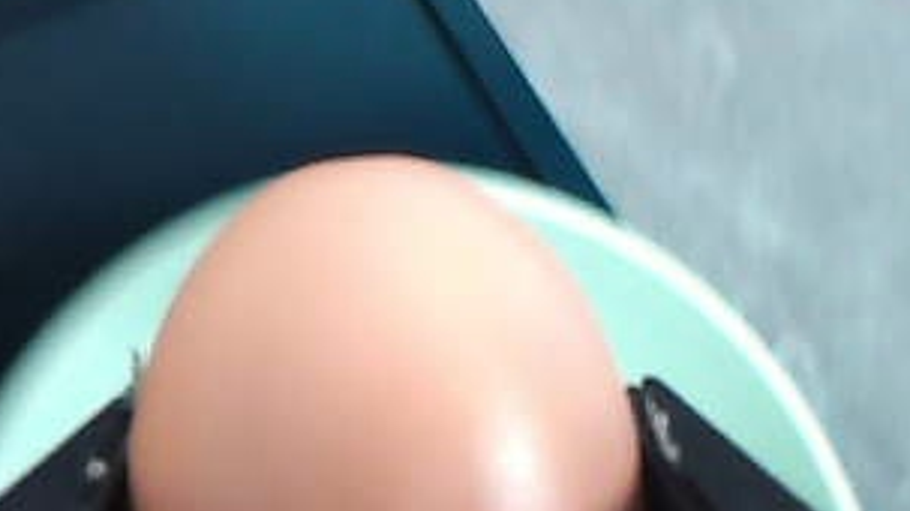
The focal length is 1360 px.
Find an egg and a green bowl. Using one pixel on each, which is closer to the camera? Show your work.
Egg: pixel (385, 509), depth ≈ 9.8 cm
Green bowl: pixel (674, 329), depth ≈ 22.2 cm
Comparison: 9.8 < 22.2
Answer: egg
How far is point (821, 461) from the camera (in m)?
0.21
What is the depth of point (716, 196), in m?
0.30
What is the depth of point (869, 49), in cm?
33.0
